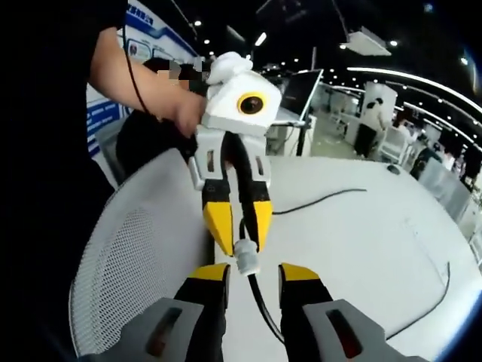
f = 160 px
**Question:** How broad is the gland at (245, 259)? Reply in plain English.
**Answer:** Approximately 18 mm.

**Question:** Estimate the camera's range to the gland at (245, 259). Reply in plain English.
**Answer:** Roughly 117 mm.

